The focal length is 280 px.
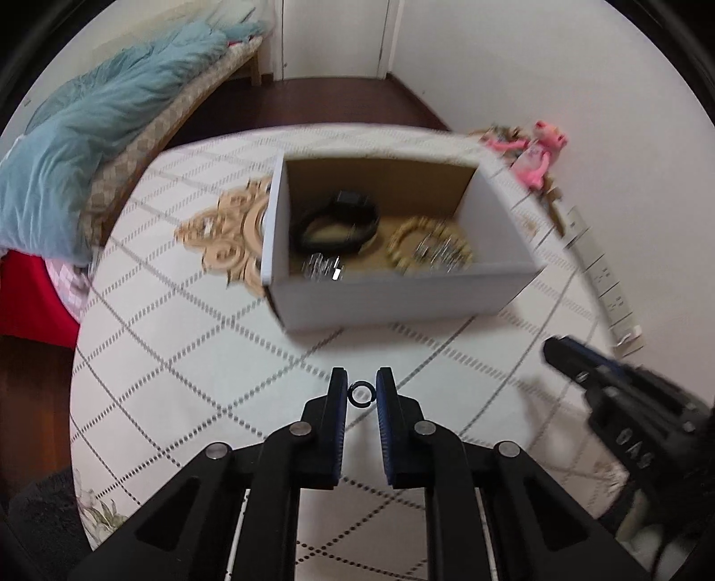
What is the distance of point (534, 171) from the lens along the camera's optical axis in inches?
23.70

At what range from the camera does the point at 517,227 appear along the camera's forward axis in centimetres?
17.8

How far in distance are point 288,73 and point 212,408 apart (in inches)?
97.20

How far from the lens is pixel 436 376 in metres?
0.190

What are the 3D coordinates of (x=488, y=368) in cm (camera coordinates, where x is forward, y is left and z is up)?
(19.7, -10.2, -5.1)

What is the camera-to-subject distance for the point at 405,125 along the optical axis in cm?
129.0

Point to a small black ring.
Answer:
(360, 394)

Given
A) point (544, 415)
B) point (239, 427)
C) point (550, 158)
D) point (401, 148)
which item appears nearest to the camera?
point (239, 427)

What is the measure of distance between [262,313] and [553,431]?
26.2 cm

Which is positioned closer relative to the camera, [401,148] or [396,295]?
[396,295]

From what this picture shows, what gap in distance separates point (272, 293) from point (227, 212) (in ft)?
0.536

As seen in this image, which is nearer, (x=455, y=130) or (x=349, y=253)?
(x=349, y=253)

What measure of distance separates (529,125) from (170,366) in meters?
1.093

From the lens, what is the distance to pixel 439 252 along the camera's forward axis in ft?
0.794

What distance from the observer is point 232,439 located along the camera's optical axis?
0.153 m

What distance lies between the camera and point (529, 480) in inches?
1.87

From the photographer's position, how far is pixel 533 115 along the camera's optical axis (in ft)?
2.028

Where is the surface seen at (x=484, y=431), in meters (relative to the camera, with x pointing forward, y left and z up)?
(0.172, -0.092, -0.094)

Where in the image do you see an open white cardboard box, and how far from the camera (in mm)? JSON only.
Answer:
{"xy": [402, 300], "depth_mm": 170}
